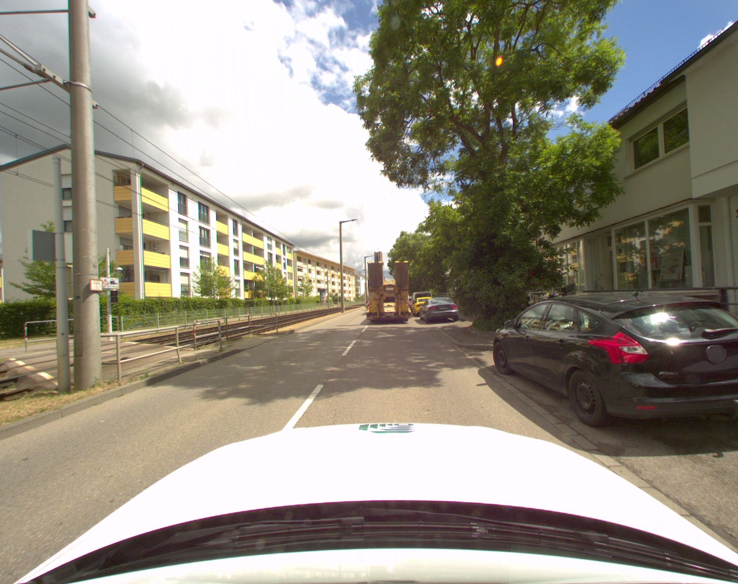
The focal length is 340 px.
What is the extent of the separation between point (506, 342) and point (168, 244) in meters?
35.4

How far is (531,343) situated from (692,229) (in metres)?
7.24

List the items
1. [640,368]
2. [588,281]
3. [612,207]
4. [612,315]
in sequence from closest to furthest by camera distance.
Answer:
[640,368]
[612,315]
[612,207]
[588,281]

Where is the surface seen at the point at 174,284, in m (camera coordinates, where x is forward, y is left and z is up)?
(33.89, 18.99, 0.65)

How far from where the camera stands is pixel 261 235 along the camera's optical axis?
57.3 m

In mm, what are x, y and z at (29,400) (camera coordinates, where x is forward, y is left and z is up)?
(5580, 5406, -1703)

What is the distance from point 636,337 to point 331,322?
19.3m

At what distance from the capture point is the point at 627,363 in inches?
128

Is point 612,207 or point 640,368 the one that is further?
point 612,207

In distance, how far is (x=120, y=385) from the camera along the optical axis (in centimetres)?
582

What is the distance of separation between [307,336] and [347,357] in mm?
5514

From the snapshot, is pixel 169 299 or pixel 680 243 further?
pixel 169 299

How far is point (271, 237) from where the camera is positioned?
61076mm

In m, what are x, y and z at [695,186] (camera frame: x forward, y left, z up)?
(7.94, -7.95, 2.53)

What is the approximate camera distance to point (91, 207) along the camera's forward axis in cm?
605

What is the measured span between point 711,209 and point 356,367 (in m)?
9.93

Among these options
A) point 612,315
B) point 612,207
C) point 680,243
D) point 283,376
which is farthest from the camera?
point 612,207

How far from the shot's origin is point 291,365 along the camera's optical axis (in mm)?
7799

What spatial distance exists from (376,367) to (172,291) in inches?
1273

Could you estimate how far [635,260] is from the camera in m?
11.2

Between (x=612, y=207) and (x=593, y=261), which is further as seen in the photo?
(x=593, y=261)

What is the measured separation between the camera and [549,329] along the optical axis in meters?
4.59

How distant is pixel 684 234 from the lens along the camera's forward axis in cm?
932
